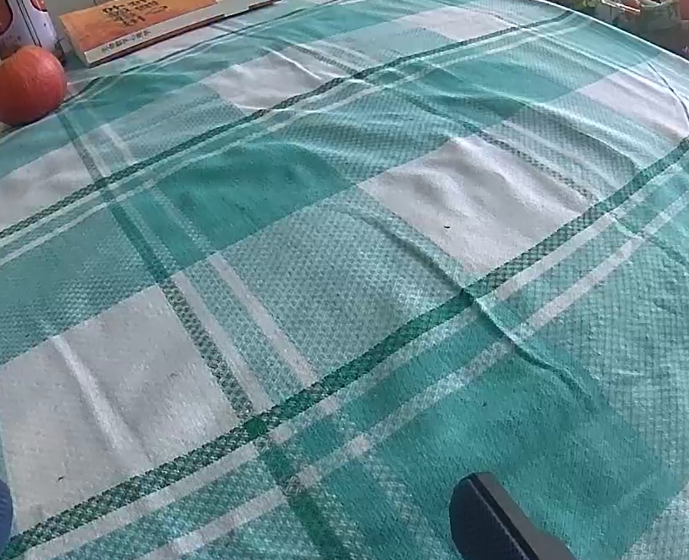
the spot at [519, 480] observed depth - 130 mm.
distant one of the red-orange fruit located at [26, 85], the spot at [150, 170] - The red-orange fruit located at [26, 85].
measured depth of the spot at [566, 414] - 142 mm.
the spot at [18, 208] rearward offset from the spot at [567, 468] - 116 mm.
distance from the spot at [18, 208] to the red-orange fruit located at [26, 85] - 144 mm.
range the spot at [566, 414] to the spot at [567, 468] - 17 mm.
Euclidean distance the spot at [150, 170] to the spot at [168, 541] - 197 mm.
